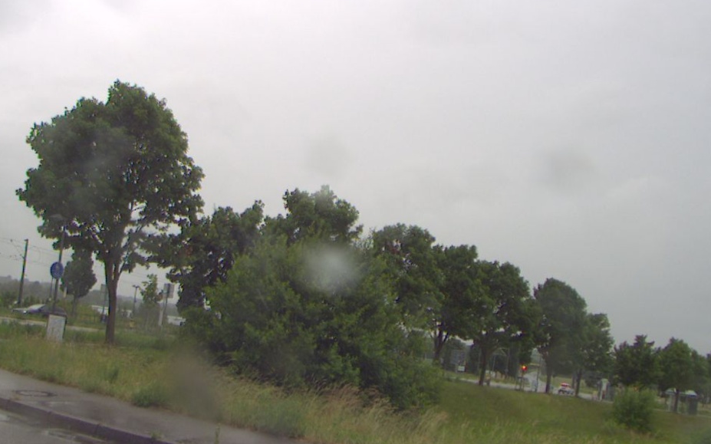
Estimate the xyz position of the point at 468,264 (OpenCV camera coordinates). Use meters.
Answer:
(8.08, 3.10, 56.57)

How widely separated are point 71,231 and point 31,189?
204cm

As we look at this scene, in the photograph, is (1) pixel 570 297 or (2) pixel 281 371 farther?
(1) pixel 570 297

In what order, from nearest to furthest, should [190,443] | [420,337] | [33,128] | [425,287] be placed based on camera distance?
[190,443] → [420,337] → [33,128] → [425,287]

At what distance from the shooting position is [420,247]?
1944 inches

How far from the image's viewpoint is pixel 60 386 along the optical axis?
42.2ft

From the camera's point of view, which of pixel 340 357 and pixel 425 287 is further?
pixel 425 287

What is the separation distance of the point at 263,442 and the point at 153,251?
21.2 metres

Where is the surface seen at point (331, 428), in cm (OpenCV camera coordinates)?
(-33, 288, 1085)

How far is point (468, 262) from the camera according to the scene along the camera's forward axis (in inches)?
2249

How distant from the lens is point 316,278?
22743 mm

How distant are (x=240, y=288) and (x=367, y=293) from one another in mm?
4072

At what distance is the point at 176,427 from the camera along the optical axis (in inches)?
397

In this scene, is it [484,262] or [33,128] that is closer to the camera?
[33,128]

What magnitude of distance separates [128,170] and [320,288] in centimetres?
902

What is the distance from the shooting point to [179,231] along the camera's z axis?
34.5m

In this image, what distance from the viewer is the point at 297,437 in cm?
1041

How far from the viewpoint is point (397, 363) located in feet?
80.9

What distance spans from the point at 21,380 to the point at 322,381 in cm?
1044

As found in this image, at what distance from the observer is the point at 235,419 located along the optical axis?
10920mm

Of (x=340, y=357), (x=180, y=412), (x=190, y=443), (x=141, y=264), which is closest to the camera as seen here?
(x=190, y=443)

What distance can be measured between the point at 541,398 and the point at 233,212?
48728 mm

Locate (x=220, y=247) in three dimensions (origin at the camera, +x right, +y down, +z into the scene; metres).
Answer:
(-6.16, 1.06, 34.23)
